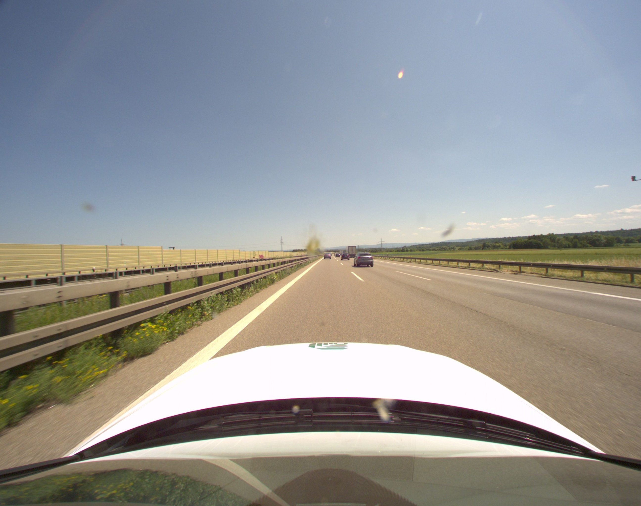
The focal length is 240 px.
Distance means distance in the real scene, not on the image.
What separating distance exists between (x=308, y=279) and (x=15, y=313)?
11701mm

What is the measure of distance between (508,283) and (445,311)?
7633 mm

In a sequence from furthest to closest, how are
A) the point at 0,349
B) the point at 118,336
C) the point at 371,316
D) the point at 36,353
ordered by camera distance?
1. the point at 371,316
2. the point at 118,336
3. the point at 36,353
4. the point at 0,349

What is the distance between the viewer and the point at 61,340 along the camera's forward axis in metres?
2.82

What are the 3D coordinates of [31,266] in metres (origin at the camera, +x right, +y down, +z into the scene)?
(-27.45, 1.41, 22.46)

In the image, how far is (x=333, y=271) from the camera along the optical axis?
2040 centimetres

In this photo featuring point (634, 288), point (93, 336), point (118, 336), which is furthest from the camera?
point (634, 288)

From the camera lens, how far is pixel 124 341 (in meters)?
3.71

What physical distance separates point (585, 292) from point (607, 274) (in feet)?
18.0

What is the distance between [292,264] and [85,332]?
17.9m

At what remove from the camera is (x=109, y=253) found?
30556 millimetres

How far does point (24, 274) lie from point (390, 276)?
28.2 m

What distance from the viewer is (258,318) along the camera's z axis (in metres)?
5.61

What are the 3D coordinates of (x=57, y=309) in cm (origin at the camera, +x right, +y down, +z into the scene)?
(-466, 100, 417)

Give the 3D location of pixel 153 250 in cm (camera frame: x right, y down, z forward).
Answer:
(-2735, -12, 3832)

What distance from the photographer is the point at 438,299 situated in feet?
25.4

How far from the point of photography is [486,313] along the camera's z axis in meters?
5.83

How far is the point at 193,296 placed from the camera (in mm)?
5621

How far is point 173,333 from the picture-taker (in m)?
4.33

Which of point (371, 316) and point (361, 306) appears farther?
point (361, 306)

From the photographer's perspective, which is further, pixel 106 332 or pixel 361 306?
pixel 361 306

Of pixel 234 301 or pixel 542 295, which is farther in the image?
pixel 542 295

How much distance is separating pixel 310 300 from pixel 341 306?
128 centimetres
